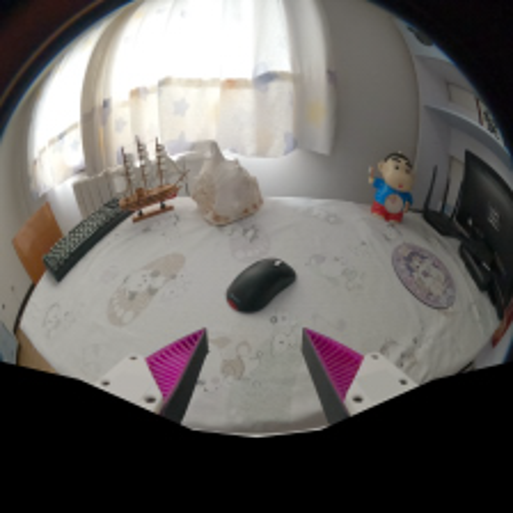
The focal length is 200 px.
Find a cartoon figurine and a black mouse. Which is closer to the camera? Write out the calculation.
Cartoon figurine: at (392, 198), depth ≈ 48.1 cm
Black mouse: at (255, 287), depth ≈ 30.0 cm
Comparison: 30.0 < 48.1
Answer: black mouse
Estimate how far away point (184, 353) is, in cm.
10.5
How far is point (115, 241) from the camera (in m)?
0.42
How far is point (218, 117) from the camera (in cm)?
58.6
